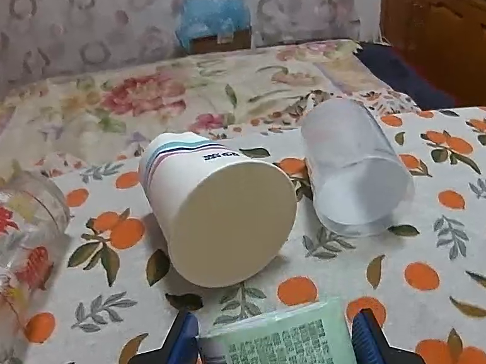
**Question:** If the frosted plastic cup @ (355,177) were pushed straight away from the white paper cup @ (220,216), which way would it move from the camera's view, right or left?
A: right B: left
**Answer:** A: right

**Question:** Suppose the white paper cup @ (220,216) and the frosted plastic cup @ (355,177) swapped spots. In the image, which side of the white paper cup @ (220,216) would the frosted plastic cup @ (355,177) then be on: right or left?
A: right B: left
**Answer:** B: left

